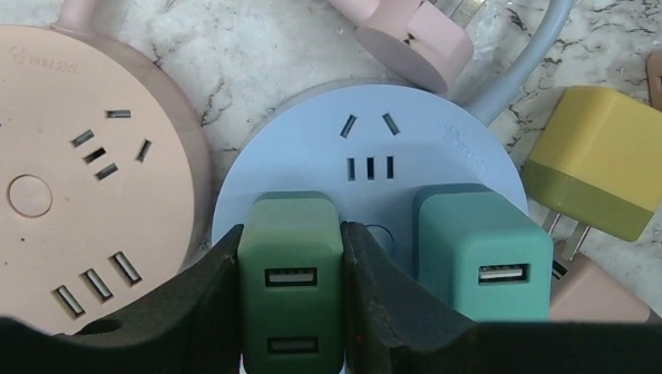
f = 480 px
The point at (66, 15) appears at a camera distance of 0.15 meters.
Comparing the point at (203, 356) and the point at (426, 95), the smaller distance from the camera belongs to the point at (203, 356).
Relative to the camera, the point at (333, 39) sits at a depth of 0.17 meters.
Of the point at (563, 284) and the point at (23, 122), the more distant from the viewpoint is the point at (563, 284).
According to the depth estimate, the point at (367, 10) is 0.15 meters from the camera.
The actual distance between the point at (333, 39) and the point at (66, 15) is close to 0.09 meters.
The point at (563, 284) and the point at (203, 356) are 0.15 meters apart.
